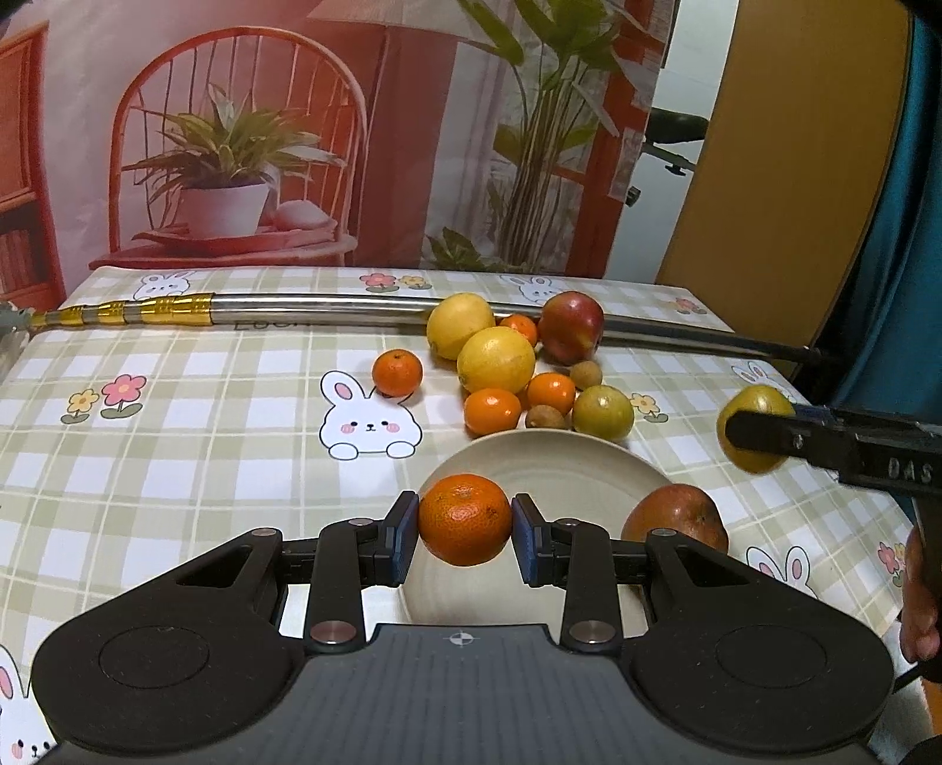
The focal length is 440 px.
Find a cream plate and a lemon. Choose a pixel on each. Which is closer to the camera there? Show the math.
Cream plate: pixel (580, 476), depth ~ 27.0 cm
Lemon: pixel (498, 357), depth ~ 30.1 cm
Depths: 27.0 < 30.1
Closer to the camera: cream plate
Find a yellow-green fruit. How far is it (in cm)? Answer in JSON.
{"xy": [603, 412], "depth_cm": 28.3}
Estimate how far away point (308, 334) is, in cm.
35.4
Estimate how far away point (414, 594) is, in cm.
18.6
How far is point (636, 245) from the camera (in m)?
1.00
